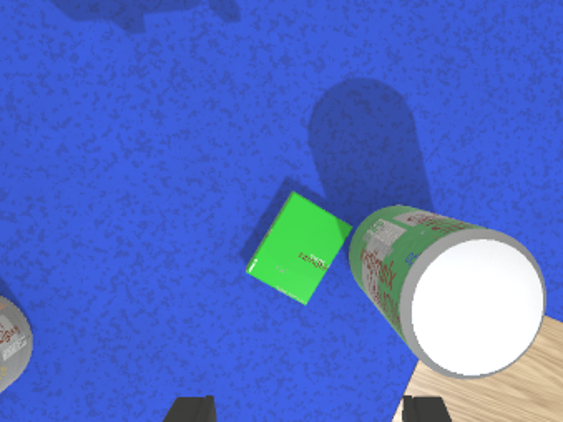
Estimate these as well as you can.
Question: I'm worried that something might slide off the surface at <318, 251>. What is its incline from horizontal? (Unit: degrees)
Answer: 0°

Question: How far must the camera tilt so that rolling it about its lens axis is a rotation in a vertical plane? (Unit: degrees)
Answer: 84°

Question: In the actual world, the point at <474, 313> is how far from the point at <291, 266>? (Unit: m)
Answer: 0.127 metres

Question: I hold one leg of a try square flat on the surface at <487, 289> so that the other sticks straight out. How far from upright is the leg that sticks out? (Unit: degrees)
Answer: 0°

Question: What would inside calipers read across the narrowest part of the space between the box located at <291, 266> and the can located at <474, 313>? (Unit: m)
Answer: 0.005 metres

